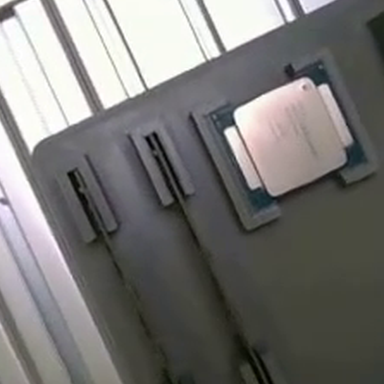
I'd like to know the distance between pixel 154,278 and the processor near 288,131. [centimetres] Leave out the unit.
8.7

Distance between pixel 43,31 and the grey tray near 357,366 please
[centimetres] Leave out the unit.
20.9

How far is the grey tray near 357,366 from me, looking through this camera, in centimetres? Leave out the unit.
31.5

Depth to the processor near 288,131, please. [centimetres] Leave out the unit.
30.0

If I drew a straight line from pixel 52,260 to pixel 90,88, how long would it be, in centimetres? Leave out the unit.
8.2

